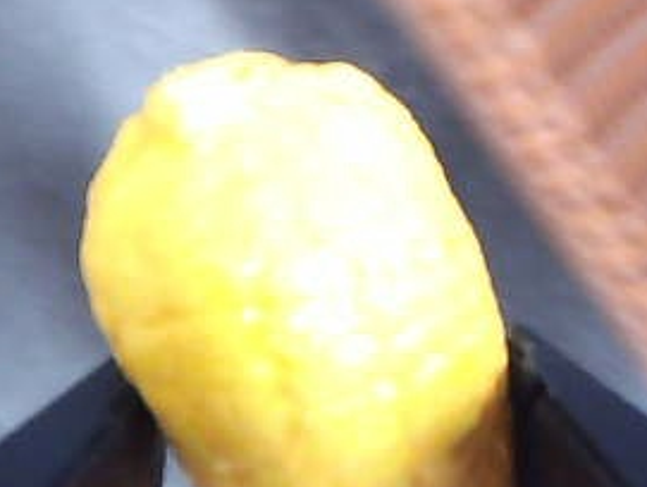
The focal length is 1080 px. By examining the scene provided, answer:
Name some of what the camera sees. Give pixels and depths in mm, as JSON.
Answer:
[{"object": "corn cob", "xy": [299, 313], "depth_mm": 123}]

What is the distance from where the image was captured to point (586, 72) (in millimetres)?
388

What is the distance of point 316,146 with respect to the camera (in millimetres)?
128

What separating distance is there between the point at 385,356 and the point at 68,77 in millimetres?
283

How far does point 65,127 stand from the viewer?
14.85 inches

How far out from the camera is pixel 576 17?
38.7 centimetres

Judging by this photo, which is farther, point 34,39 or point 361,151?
point 34,39

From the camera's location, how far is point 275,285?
0.398 feet

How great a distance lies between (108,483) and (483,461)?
48 mm

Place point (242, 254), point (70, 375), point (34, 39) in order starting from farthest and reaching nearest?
point (34, 39) → point (70, 375) → point (242, 254)

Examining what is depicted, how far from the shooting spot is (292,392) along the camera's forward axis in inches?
4.95

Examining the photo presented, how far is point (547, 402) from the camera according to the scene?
0.147 meters

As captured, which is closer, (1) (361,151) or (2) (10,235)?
(1) (361,151)

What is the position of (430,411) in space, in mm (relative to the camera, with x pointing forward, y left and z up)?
(134, -13, -20)

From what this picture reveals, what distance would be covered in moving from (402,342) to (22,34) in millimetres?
294

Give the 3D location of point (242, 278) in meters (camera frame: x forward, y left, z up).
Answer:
(0.121, 0.009, -0.004)

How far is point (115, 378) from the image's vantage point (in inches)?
6.02

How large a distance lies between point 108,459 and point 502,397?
0.170ft
